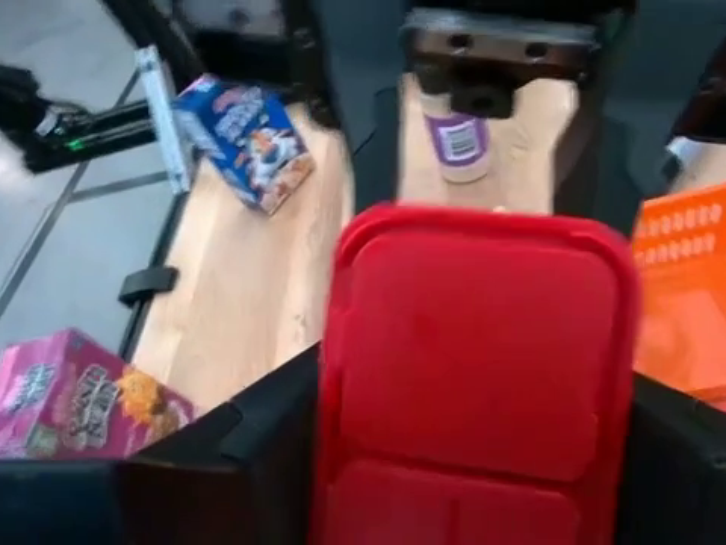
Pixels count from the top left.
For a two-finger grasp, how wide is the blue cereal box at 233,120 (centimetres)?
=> ~7.7 centimetres
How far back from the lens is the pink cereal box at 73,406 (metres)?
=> ~0.264 metres
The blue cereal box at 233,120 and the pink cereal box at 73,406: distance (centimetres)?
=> ~24.4 centimetres
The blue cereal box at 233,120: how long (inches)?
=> ~4.9 inches
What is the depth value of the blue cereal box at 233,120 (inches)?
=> ~15.8 inches
